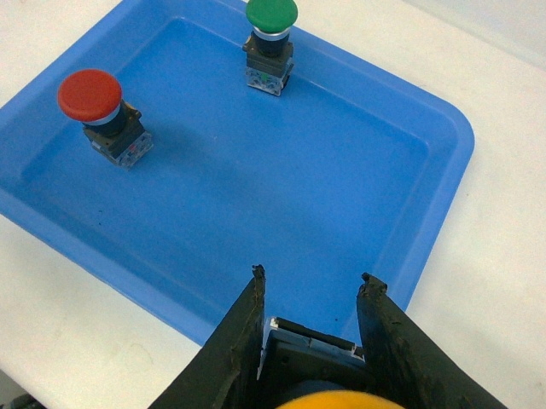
Prompt: Is pixel <293, 166> nearer to the camera than the red button at pixel <90, 95>, or the other way round?
Response: red button at pixel <90, 95>

Prompt: What's the camera depth reading for pixel <258, 191> (cm)? A rough figure will do.
Response: 27

Prompt: What distance separates the tray at pixel <444, 137> from the camera (cm)? A rough figure will do.
Response: 28

Prompt: How far does the camera sit from pixel <508, 135> (cm)? A rough figure will do.
Response: 31

